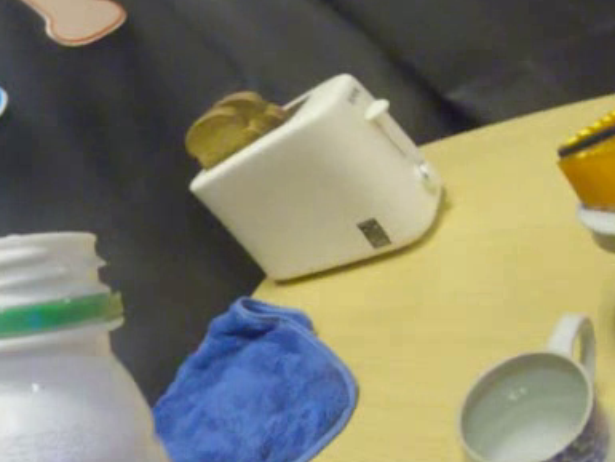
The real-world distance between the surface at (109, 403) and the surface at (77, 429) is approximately 1 cm.
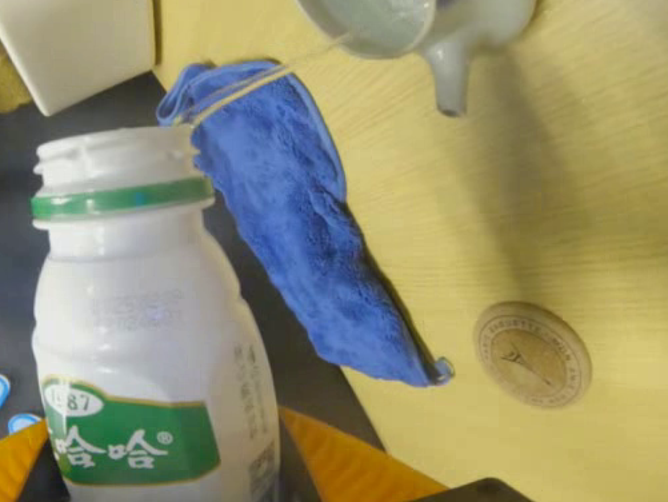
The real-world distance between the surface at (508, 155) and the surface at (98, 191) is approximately 20 cm.
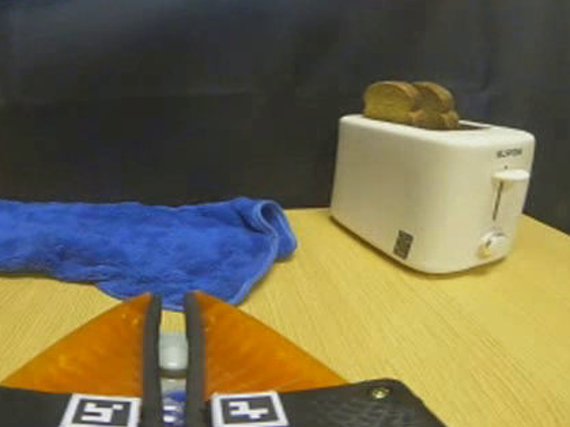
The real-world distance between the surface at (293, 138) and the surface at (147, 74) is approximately 21 cm.
